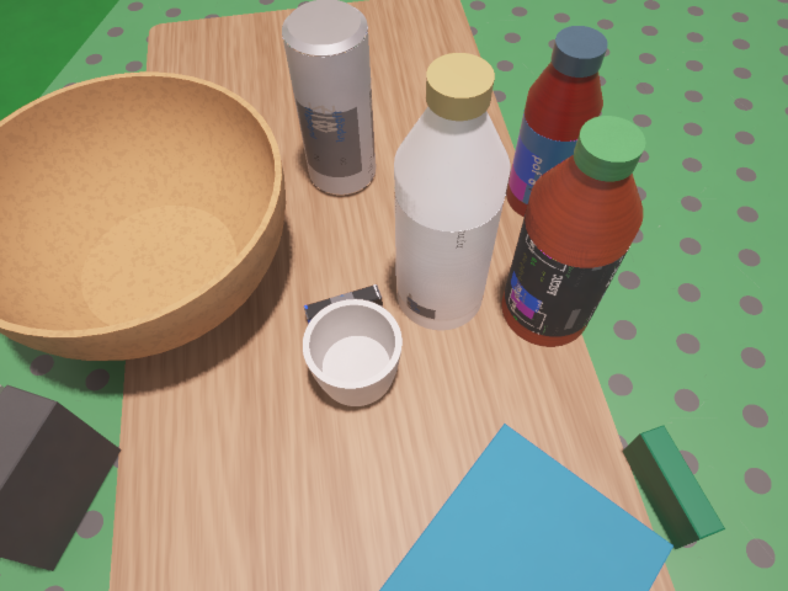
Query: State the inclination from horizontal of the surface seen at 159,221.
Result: approx. 0 degrees
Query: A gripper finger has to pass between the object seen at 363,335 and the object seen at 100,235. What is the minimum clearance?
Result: approx. 0.04 m
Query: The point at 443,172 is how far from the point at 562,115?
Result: approx. 0.13 m
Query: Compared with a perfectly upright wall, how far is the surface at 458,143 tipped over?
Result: approx. 25 degrees
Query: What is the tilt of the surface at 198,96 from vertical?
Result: approx. 4 degrees
